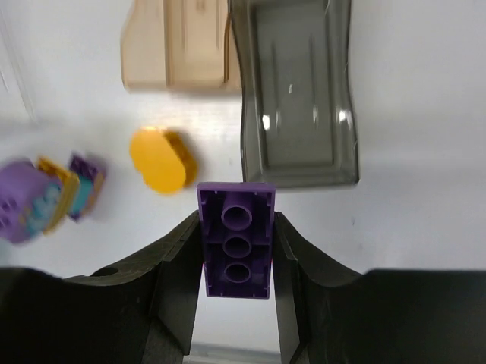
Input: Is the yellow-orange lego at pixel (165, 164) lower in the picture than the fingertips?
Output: no
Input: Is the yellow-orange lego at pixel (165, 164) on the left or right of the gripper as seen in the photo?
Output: left
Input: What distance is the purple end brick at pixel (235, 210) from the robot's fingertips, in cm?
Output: 2.0cm
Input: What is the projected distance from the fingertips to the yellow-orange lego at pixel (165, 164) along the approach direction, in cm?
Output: 9.2cm
